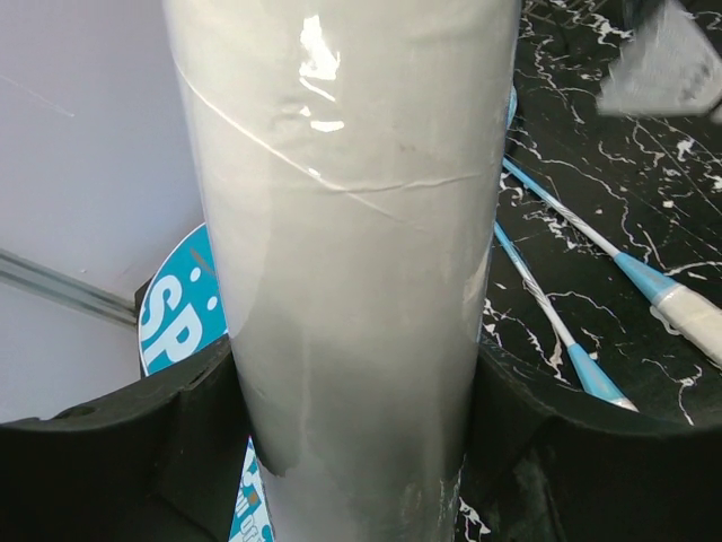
The spot at pixel column 279, row 462 appears at a camera distance of 10.8 centimetres.
As for the spot at pixel column 141, row 239 and the spot at pixel column 659, row 409, the farther away is the spot at pixel column 141, row 239.
The Euclidean distance from the spot at pixel column 141, row 239 to the spot at pixel column 120, row 244 measures 3.1 centimetres.
The distance from the camera to the spot at pixel column 220, row 510 is 10.3 centimetres.
Out of the spot at pixel column 349, row 365 and the spot at pixel column 193, row 247, closest to the camera is the spot at pixel column 349, row 365.
In this image, the depth of the spot at pixel column 120, row 244 is roughly 67.2 centimetres.
